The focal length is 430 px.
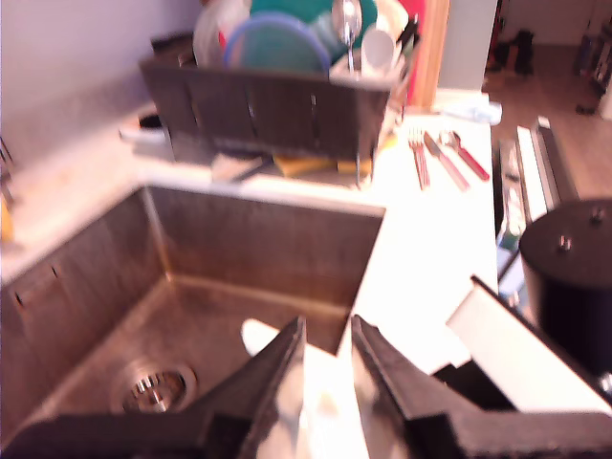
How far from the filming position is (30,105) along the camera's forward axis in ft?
2.024

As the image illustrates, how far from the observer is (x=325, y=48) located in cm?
55.8

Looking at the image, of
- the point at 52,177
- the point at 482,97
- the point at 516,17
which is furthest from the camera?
the point at 516,17

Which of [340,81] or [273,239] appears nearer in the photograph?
[340,81]

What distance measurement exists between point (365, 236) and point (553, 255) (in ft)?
1.402

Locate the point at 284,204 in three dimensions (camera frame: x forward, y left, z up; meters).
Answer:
(0.634, 0.048, 0.049)

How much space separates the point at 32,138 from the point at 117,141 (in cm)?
16.1

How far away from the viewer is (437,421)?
62 mm

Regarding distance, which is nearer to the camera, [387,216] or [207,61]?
[387,216]

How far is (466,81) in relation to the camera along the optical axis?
1039 mm

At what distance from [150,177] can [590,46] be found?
189.06 inches

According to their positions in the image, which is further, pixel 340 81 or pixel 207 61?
pixel 207 61

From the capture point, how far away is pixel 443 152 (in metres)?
0.711

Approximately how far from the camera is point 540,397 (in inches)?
6.10

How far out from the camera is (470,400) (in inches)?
8.45

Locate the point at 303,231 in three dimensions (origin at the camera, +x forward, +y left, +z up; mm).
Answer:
(650, 20, 8)

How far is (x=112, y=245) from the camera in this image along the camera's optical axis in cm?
65.3

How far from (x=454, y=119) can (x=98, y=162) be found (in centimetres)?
65.9

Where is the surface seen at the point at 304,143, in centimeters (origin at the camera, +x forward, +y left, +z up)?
(59.5, 1.7, 12.9)

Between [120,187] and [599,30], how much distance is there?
16.104 ft

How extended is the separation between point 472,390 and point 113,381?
550 millimetres

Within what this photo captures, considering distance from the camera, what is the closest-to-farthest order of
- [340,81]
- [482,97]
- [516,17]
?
[340,81]
[482,97]
[516,17]

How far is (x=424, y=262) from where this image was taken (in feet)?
1.577
